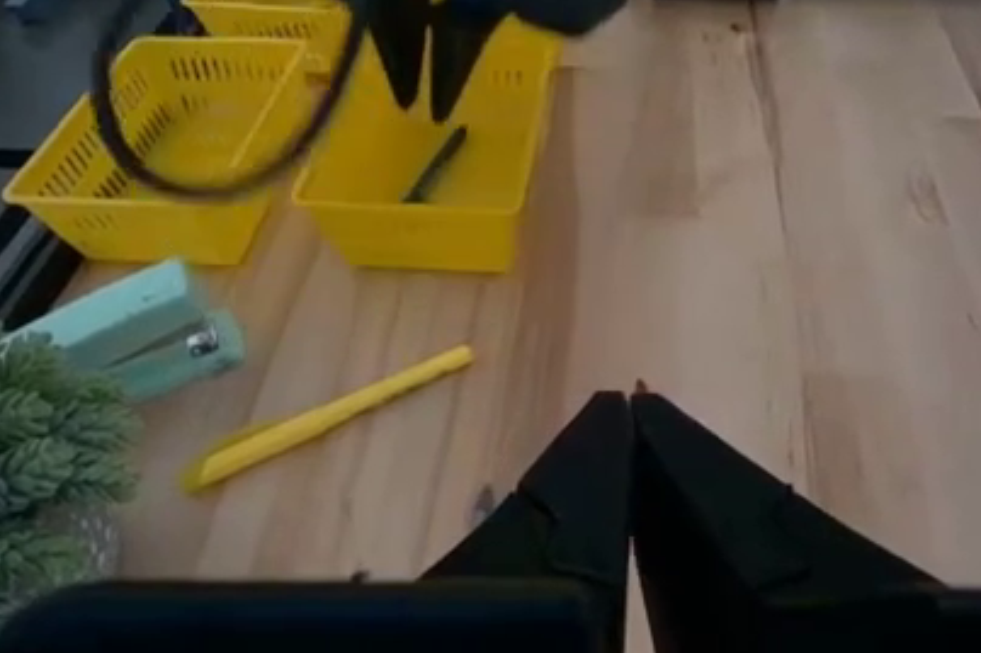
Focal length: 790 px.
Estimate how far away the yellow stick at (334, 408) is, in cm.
34.0
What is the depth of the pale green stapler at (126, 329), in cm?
37.2
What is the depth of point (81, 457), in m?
0.25
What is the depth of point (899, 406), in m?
0.36
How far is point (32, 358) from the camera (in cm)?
26.2
